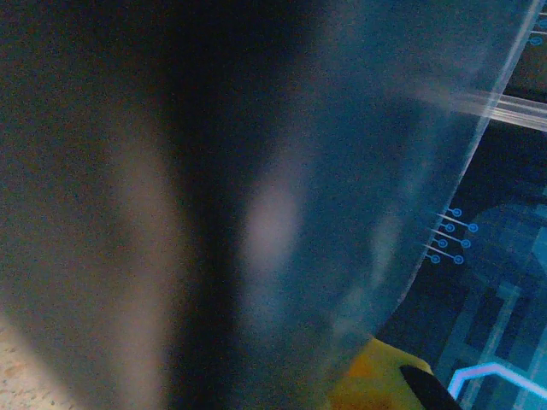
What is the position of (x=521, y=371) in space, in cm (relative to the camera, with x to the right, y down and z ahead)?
(43.9, 29.6, 58.3)

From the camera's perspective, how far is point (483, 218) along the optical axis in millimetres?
683

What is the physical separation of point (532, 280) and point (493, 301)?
0.261 feet

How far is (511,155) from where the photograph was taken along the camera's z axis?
0.700 m

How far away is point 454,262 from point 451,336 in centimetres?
14.3

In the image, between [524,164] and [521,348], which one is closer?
[521,348]

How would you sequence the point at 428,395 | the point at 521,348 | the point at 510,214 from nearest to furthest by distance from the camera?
the point at 428,395 < the point at 521,348 < the point at 510,214

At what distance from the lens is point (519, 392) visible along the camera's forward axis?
57.5 centimetres

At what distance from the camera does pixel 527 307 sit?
0.610m

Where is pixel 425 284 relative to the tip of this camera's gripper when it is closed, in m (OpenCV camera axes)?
(0.311, 0.131, 0.587)

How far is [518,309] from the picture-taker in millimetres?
613

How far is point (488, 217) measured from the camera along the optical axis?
0.680m

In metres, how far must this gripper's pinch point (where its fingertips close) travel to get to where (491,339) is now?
0.693

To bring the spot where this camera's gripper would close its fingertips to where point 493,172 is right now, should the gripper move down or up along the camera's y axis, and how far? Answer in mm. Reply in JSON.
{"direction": "up", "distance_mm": 104}

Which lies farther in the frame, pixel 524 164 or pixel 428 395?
pixel 524 164

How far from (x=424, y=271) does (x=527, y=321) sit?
19.0 centimetres

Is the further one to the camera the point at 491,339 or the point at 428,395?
the point at 491,339

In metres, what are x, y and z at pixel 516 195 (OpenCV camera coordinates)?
(0.499, -0.019, 0.675)

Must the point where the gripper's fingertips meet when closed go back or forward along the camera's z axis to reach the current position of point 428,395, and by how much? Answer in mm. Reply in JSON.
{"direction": "back", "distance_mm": 40}

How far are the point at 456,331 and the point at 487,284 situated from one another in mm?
110

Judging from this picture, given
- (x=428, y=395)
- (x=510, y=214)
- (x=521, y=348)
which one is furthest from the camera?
(x=510, y=214)

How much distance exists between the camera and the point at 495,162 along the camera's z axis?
0.707 m

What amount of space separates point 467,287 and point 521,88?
1.375 ft

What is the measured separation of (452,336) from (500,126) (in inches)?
18.19

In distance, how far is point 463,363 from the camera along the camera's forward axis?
0.615 metres

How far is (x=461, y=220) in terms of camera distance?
695 mm

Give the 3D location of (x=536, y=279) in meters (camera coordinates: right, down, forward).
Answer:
(0.494, 0.141, 0.619)
